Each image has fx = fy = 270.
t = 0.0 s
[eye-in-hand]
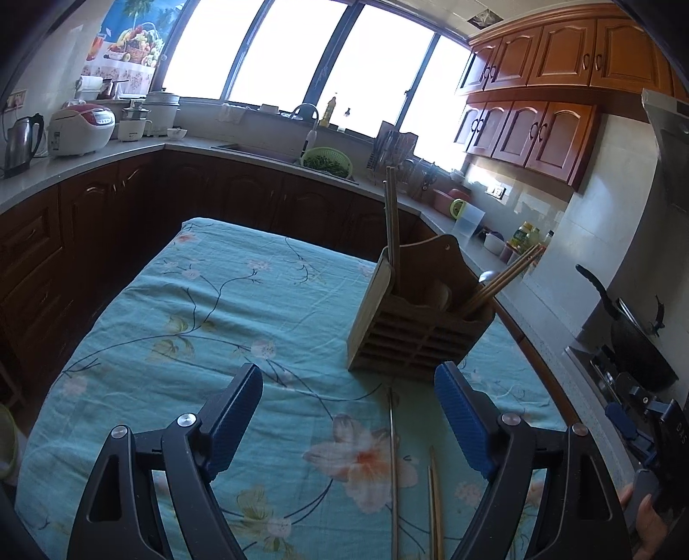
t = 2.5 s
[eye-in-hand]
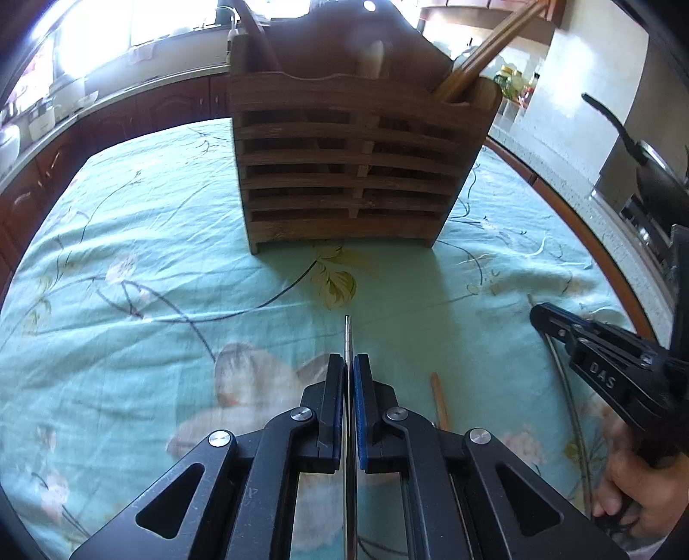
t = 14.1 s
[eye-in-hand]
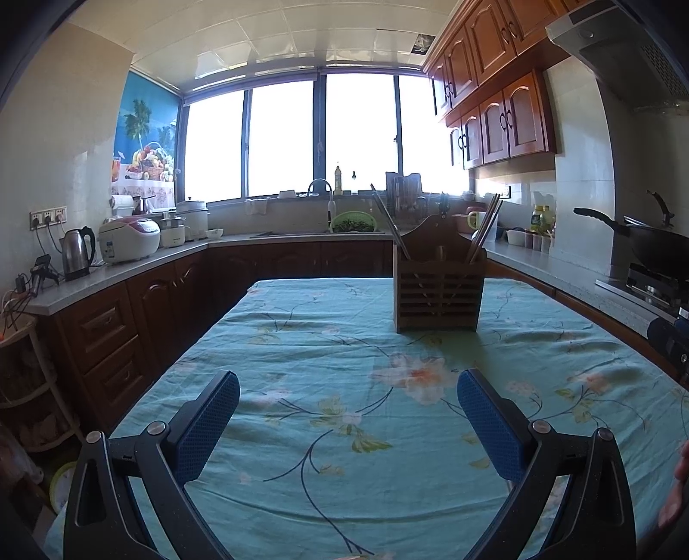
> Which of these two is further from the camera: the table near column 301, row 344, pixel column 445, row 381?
The table near column 301, row 344
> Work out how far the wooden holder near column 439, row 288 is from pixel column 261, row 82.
2364 millimeters
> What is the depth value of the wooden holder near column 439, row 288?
448 millimeters
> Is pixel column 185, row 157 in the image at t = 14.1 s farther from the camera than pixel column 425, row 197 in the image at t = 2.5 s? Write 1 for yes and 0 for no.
1
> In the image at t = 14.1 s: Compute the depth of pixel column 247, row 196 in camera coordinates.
2069 millimeters
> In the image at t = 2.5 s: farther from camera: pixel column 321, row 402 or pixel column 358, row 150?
Pixel column 358, row 150
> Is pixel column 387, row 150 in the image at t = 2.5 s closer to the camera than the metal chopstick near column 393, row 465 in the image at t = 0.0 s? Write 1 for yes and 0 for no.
1
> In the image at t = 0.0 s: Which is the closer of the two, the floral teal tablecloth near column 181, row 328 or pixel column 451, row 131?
The floral teal tablecloth near column 181, row 328
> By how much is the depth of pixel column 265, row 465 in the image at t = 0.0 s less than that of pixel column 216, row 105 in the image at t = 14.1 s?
1711 millimeters
